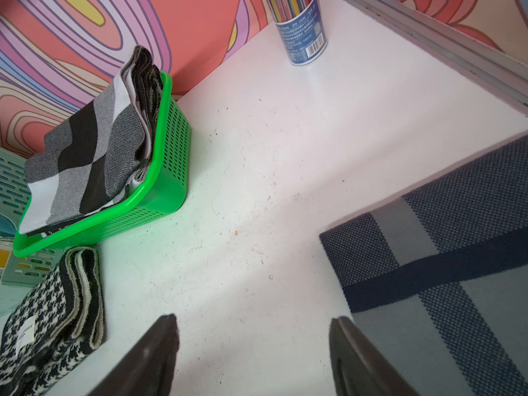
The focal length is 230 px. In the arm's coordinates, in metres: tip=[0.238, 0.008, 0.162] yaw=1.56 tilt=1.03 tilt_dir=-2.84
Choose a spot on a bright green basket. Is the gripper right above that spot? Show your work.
Bright green basket: pixel (158, 197)
Going straight down, the gripper lands at: (331, 331)
Offset right in the picture ≈ -0.216 m
Offset up in the picture ≈ 0.160 m
Picture right, in the arm's axes = (cos(yaw), sin(yaw)) = (cos(1.56), sin(1.56)) = (0.011, 1.000)
Picture up, in the arm's axes = (-sin(yaw), cos(yaw)) = (-1.000, 0.011)
Move = offset right × picture right + offset up × picture up = -0.216 × (0.011, 1.000) + 0.160 × (-1.000, 0.011) = (-0.162, -0.214) m
Goal = tip + move = (0.238, 0.008) + (-0.162, -0.214) = (0.076, -0.206) m
Length of the move = √((-0.162)² + (-0.214)²) = 0.268 m
Lined up (within 0.02 m)? 0.268 ≥ 0.02, so no
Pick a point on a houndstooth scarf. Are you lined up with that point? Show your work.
Houndstooth scarf: pixel (61, 305)
Going straight down, the gripper lands at: (331, 331)
Offset right in the picture ≈ -0.412 m
Offset up in the picture ≈ 0.030 m
Picture right, in the arm's axes = (cos(yaw), sin(yaw)) = (cos(1.56), sin(1.56)) = (0.011, 1.000)
Picture up, in the arm's axes = (-sin(yaw), cos(yaw)) = (-1.000, 0.011)
Move = offset right × picture right + offset up × picture up = -0.412 × (0.011, 1.000) + 0.030 × (-1.000, 0.011) = (-0.035, -0.412) m
Goal = tip + move = (0.238, 0.008) + (-0.035, -0.412) = (0.203, -0.404) m
Length of the move = √((-0.035)² + (-0.412)²) = 0.413 m
Lined up (within 0.02 m)? 0.413 ≥ 0.02, so no
